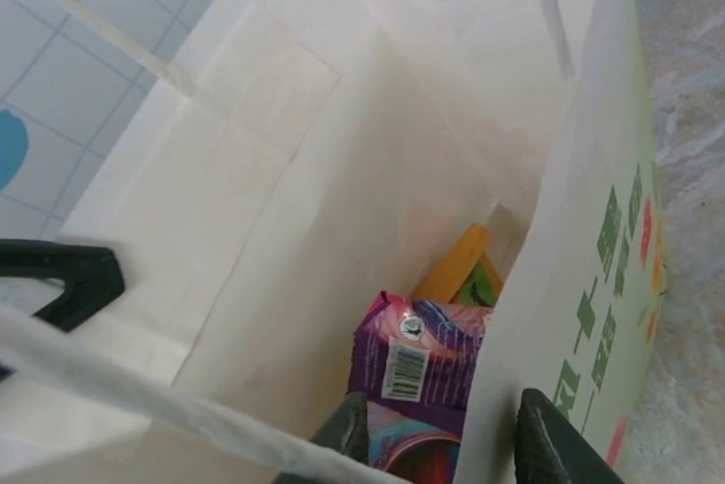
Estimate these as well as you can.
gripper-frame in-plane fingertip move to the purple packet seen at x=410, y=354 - left by 13 mm, then down by 66 mm
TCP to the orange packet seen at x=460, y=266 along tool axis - 169 mm
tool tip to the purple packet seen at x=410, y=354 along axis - 97 mm
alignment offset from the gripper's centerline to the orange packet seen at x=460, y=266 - right by 10 mm, then down by 66 mm
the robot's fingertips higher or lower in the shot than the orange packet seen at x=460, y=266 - lower
